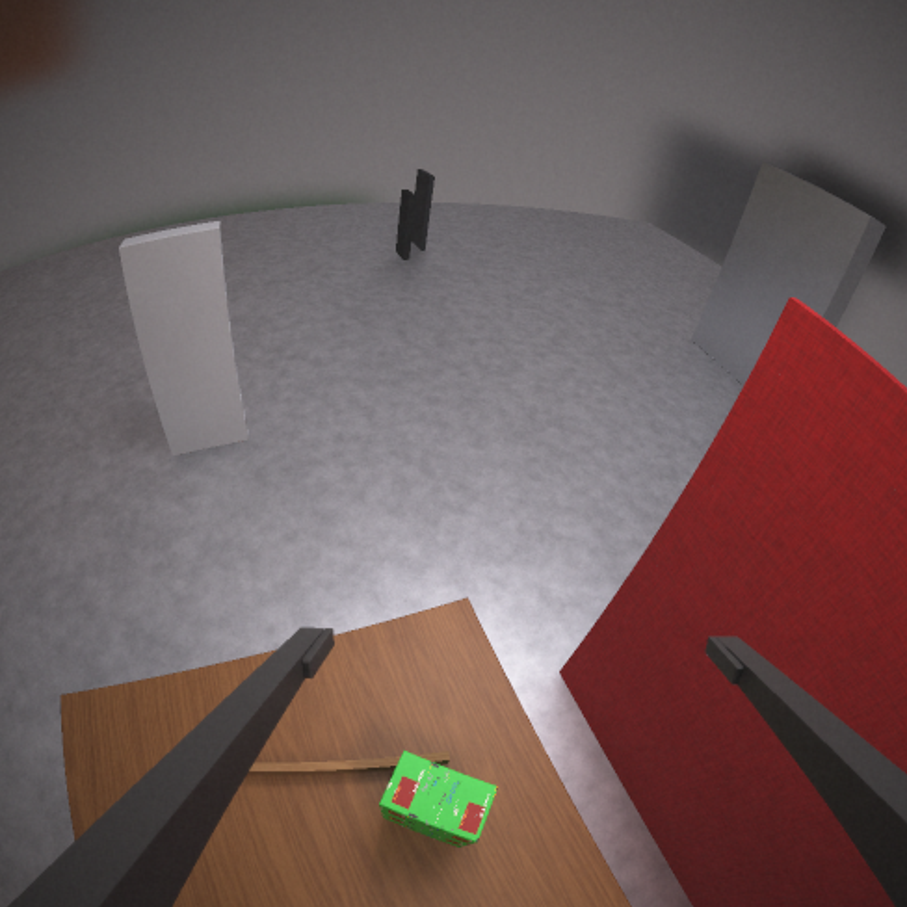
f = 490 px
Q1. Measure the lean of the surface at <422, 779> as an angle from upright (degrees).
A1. 90 degrees.

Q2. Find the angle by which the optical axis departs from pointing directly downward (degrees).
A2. 48 degrees.

